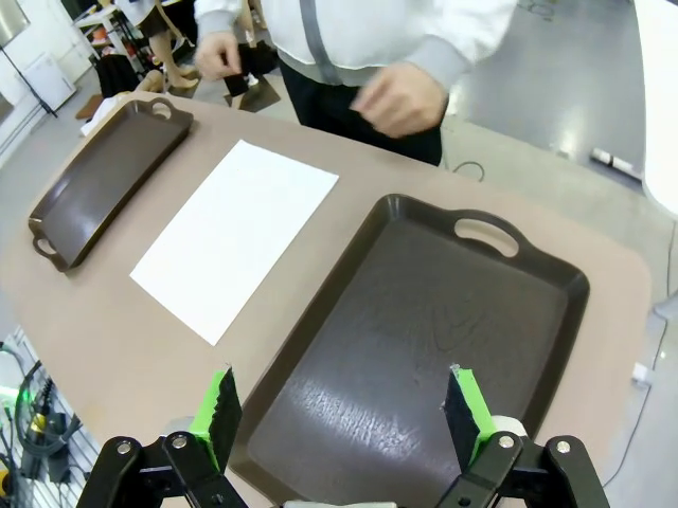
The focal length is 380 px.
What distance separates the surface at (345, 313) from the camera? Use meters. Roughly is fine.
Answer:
The depth is 0.45 m.
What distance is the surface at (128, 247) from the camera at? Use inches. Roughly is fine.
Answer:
23 in.
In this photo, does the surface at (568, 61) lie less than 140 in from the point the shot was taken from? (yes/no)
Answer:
Yes.
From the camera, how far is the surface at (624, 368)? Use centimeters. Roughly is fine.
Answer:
It's about 35 cm away.
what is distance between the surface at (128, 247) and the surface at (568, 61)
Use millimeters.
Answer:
Roughly 2612 mm in a straight line.
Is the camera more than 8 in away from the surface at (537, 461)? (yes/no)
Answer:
No.
